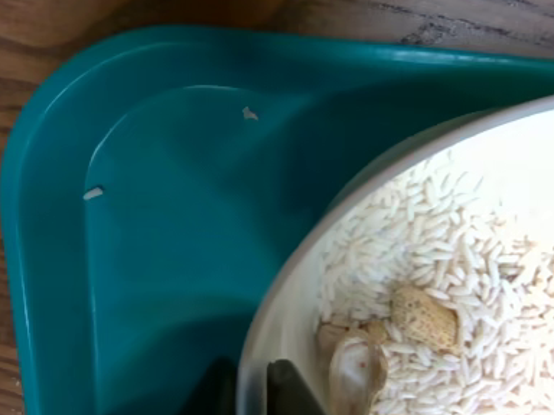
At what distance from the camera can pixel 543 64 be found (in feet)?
0.323

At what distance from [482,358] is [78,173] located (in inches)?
4.28

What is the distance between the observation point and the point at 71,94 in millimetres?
100

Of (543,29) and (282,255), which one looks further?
(282,255)

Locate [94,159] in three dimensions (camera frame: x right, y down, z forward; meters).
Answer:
(-0.046, -0.012, 0.116)

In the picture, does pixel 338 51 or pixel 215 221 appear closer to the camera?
pixel 338 51

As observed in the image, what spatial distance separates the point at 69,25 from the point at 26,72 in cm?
1.7

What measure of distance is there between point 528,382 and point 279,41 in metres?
0.099

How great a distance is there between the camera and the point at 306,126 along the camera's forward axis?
4.36 inches

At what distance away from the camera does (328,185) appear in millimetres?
116

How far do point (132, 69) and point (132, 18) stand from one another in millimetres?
16

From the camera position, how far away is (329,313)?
0.379 feet

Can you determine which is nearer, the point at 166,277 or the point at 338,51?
the point at 338,51

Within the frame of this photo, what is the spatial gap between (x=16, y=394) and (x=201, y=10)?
0.139 metres

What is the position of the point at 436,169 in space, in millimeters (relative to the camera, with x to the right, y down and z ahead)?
(34, -8, 103)

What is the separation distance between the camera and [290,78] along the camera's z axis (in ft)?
0.341

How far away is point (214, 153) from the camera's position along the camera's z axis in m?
0.115

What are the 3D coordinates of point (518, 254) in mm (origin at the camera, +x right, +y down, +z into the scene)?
(55, 11, 109)

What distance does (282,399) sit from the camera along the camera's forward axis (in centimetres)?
7.3

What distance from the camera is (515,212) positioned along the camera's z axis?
0.107 meters

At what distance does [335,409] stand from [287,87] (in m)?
0.080
